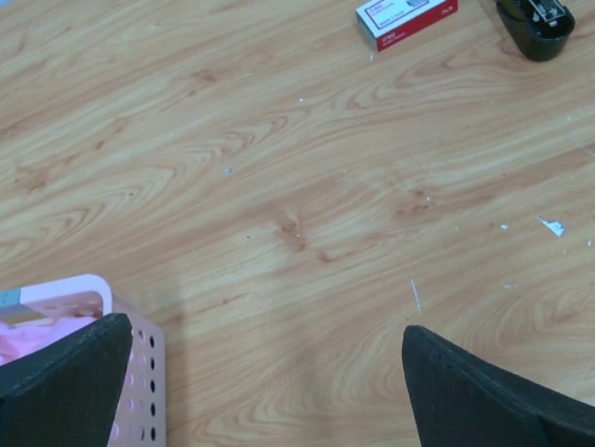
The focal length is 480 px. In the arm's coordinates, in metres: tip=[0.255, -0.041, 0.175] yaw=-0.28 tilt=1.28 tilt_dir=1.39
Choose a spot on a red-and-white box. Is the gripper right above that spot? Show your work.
Red-and-white box: at (421, 0)
Where the gripper would land: (346, 400)
Gap right in the image ≈ 0.075 m
Gap up in the image ≈ 0.294 m
Image right, in the arm's axes = (cos(yaw), sin(yaw)) = (cos(-0.28), sin(-0.28)) = (0.961, -0.276)
Image up, in the arm's axes = (-sin(yaw), cos(yaw)) = (0.276, 0.961)
Move = gap right · image right + gap up · image up = 0.075 · (0.961, -0.276) + 0.294 · (0.276, 0.961) = (0.153, 0.262) m
Target = tip + move = (0.255, -0.041) + (0.153, 0.262) = (0.408, 0.221) m
Length of the move = √(0.153² + 0.262²) = 0.303 m
Lined up (within 0.02 m)? 0.303 ≥ 0.02, so no
